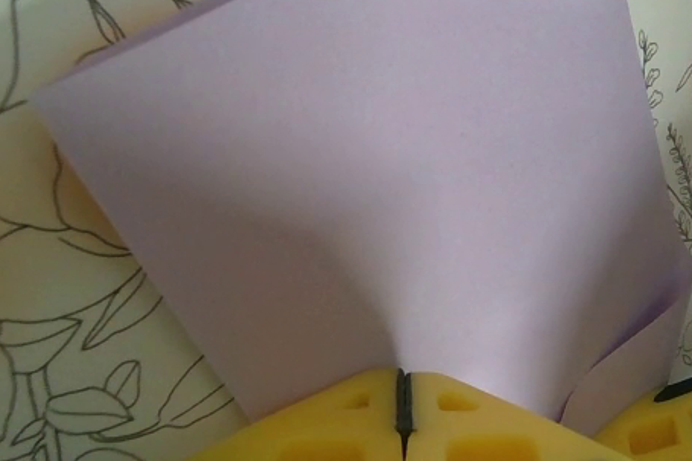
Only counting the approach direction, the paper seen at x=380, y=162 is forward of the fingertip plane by 0.009 metres.
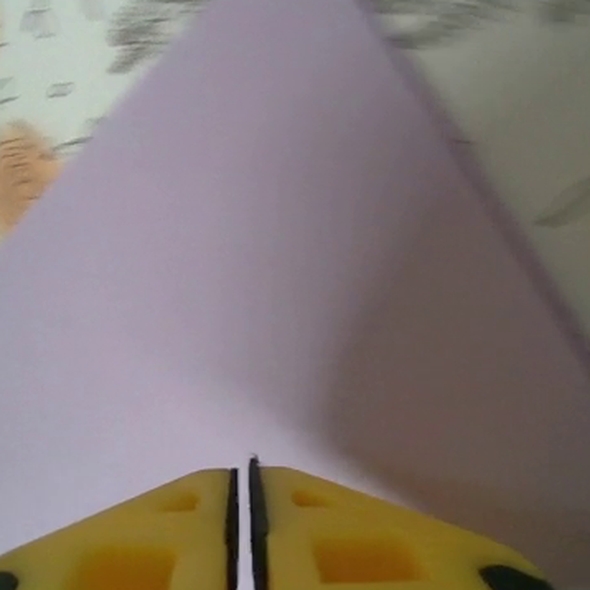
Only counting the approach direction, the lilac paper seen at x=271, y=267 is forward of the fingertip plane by 0.025 metres.
